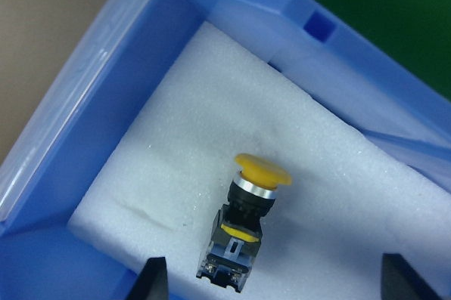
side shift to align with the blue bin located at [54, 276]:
Left 12.3 centimeters
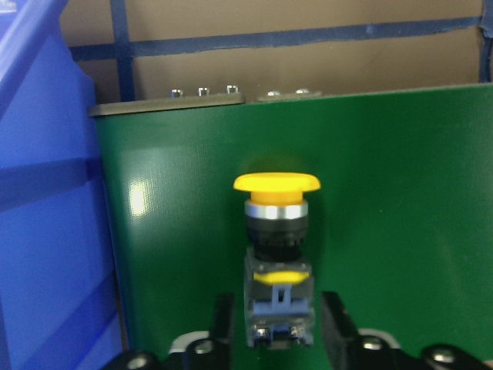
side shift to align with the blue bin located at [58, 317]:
Left 10.2 centimeters
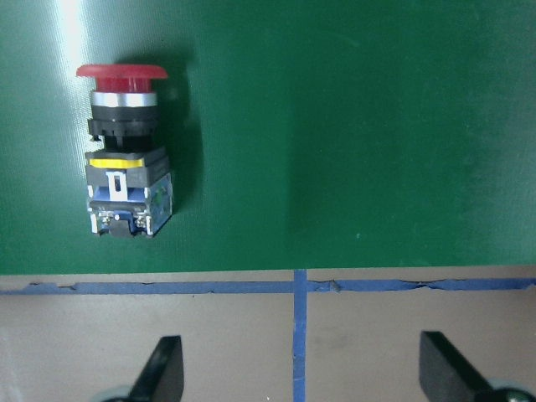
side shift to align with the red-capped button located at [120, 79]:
Left 7.7 centimeters
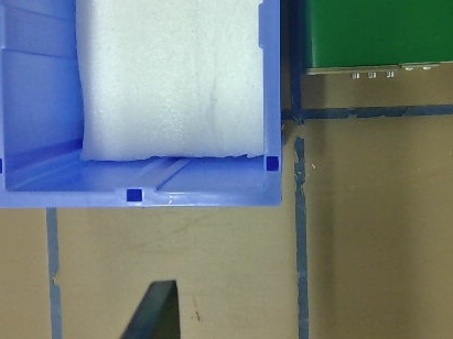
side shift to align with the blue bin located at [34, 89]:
Left 21.0 centimeters
